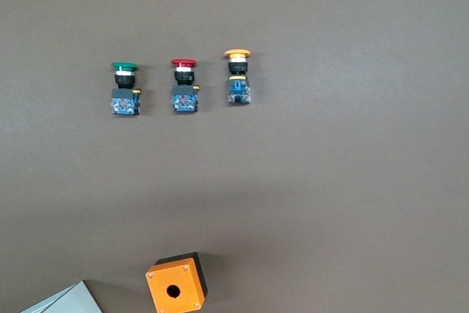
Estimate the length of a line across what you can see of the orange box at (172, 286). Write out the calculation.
Physical size ~ 8.4 cm
Edges: (150, 292), (203, 278)
Size in the image = sqrt((203 - 150)**2 + (292 - 278)**2) = 55 px
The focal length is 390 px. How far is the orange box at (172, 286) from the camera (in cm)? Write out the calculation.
Depth = focal length * physical size / size in the image = 390 * 8.4 / 55 = 59.6 cm
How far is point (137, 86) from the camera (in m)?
0.61
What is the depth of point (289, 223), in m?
0.65
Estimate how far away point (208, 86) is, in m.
0.61
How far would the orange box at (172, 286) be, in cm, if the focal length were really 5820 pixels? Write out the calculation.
Depth = focal length * physical size / size in the image = 5820 * 8.4 / 55 = 888.9 cm
